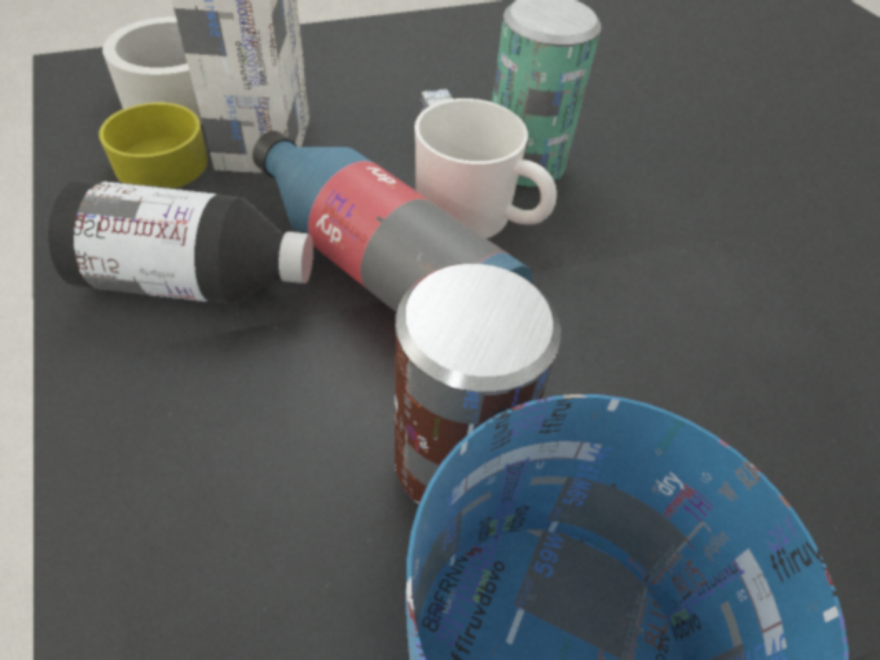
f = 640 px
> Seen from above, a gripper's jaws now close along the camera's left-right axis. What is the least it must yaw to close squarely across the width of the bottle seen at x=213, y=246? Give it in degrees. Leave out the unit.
89
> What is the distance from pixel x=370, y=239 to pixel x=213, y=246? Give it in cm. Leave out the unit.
8.8
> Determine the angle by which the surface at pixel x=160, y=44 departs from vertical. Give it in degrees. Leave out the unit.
0
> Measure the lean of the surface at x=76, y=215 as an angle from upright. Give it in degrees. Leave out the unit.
64
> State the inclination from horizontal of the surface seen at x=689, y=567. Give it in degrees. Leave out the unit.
87
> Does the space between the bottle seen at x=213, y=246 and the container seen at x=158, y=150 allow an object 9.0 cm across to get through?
no
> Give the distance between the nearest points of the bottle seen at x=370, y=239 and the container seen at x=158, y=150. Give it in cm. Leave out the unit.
5.4
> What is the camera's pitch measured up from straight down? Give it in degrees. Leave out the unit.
40
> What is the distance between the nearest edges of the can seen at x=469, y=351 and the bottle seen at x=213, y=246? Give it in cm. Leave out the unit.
10.7
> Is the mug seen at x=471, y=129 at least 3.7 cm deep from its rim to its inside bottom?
yes
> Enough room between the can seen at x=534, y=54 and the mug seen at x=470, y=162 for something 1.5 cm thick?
no
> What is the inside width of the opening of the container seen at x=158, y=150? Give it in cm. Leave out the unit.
6.5
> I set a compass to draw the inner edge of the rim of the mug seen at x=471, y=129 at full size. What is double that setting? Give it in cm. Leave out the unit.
7.1
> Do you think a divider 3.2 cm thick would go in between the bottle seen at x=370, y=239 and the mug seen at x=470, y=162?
no
